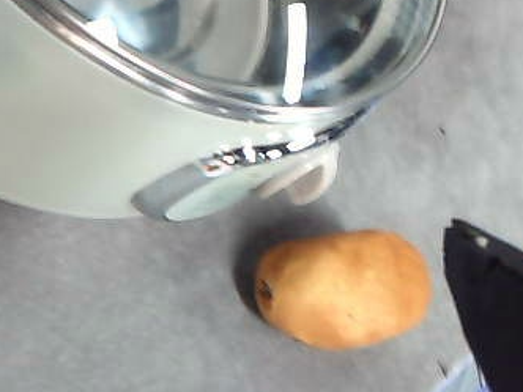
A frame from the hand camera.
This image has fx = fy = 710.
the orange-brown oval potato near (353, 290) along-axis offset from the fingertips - 17.8 cm
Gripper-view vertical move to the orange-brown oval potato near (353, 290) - down
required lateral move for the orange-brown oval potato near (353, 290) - right
